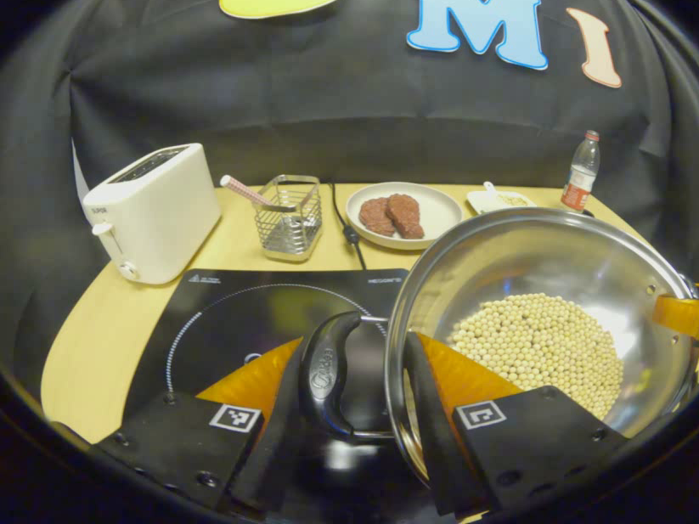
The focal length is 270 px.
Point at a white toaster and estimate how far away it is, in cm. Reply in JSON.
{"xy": [151, 206], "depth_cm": 28.6}
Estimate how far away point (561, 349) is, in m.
0.15
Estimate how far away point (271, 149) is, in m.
0.57
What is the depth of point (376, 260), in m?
0.41
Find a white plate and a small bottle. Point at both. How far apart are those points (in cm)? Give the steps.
White plate: pixel (442, 212), depth ≈ 51.1 cm
Small bottle: pixel (574, 183), depth ≈ 44.3 cm
Gap in the image plane ≈ 32.1 cm
Depth gap = 51.1 - 44.3 = 6.8 cm
Distance = √(gap in the image plane² + depth gap²) = √(32.1² + 6.8²) = 32.8 cm
